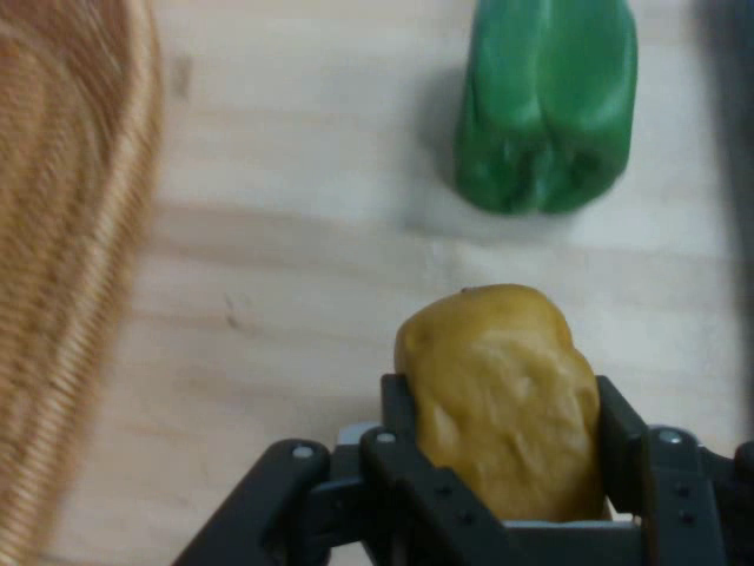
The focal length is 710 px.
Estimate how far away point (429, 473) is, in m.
0.117
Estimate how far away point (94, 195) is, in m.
0.291
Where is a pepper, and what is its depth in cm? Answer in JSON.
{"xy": [544, 101], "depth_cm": 24.2}
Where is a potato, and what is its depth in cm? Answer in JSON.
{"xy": [502, 402], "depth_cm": 15.8}
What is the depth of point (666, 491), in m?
0.111
